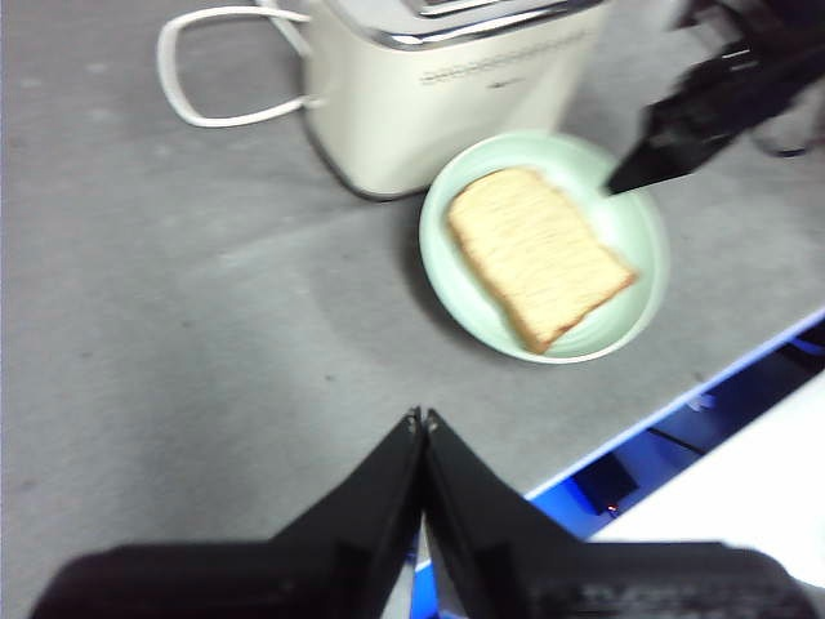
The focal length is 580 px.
estimated width of the bread at pixel (525, 239) ... 0.16 m
camera-to-plate at pixel (625, 222) distance ... 0.54 m
